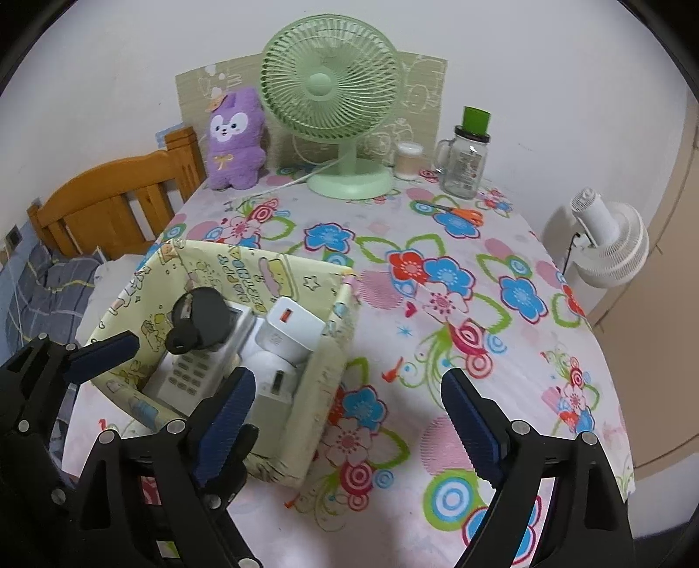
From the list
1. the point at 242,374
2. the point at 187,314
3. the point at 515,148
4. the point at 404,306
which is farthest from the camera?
the point at 515,148

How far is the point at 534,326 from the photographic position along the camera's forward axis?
0.278m

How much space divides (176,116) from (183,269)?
49.8 cm

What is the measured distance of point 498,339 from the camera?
0.266 m

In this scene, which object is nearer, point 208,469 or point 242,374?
point 208,469

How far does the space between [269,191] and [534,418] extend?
1.784 ft

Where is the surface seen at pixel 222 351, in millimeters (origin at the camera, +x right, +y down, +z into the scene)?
(-109, 46, 214)

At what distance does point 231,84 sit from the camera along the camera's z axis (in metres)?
0.395

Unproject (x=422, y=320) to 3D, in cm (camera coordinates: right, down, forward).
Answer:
(8.0, 2.3, 28.2)

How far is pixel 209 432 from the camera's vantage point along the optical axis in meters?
0.068

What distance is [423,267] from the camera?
340 mm

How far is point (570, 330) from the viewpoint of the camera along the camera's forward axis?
0.272 m

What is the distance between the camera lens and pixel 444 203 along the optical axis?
45.7 centimetres

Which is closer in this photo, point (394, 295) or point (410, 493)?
point (410, 493)

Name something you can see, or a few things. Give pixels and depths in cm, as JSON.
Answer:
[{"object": "counter", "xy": [437, 306], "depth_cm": 29.6}]

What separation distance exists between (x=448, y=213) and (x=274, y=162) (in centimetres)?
40.4

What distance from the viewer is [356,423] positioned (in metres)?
0.212

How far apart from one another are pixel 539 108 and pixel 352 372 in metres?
0.720
